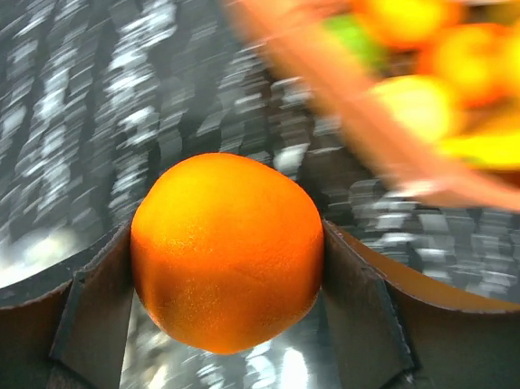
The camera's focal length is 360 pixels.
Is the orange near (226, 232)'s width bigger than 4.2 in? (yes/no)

no

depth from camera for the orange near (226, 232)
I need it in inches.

4.2 in

